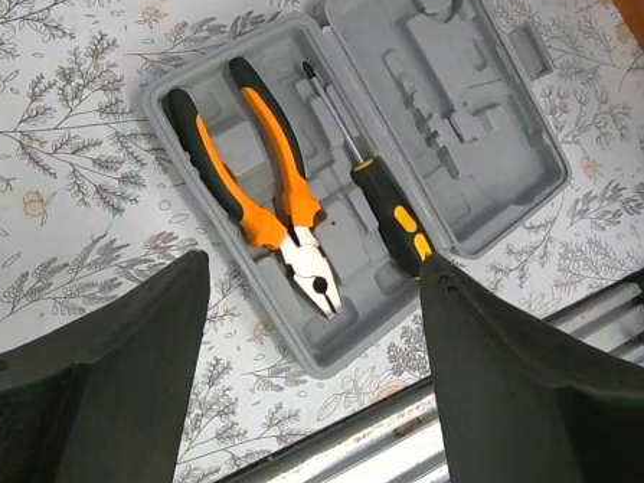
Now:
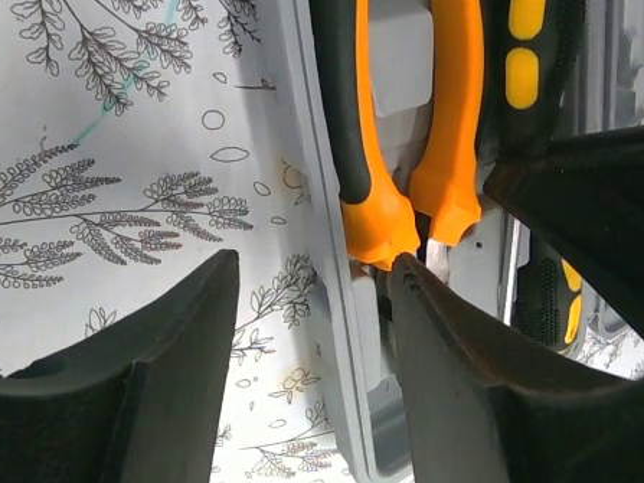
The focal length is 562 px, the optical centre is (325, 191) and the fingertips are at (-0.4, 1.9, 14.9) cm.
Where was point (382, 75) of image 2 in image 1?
[232, 157]
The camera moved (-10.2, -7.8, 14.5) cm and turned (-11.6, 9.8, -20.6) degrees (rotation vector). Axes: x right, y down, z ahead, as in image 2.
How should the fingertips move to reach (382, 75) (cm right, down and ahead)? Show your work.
In image 1: (232, 157)
Lens distortion: small
Corrected for the turn = (232, 157) rotated by (11.6, -9.8, 20.6) degrees = (166, -14)
Shift in x = 166 - 382 = -216 px
Pixels from centre = 166 - 325 = -159 px
Depth = (focal length × move right - pixels from centre × move ahead) / shift = (562 × (-10.2) - (-159) × 14.5) / (-216) = (-5732.4 - (-2305.5)) / (-216) = -3426.9 / (-216) = 15.9 cm
Right of the camera = (x - centre x) × depth / focal length = (382 - 325) × 15.9 / 562 = 1.6 cm
Down from the camera = (y - centre y) × depth / focal length = (75 - 191) × 15.9 / 562 = -3.3 cm
Offset = (right, down, depth) - fingertips = (1.6, -3.3, 15.9) - (-0.4, 1.9, 14.9) = (2.0, -5.2, 1.0) cm
Is that point where the fingertips would close? no
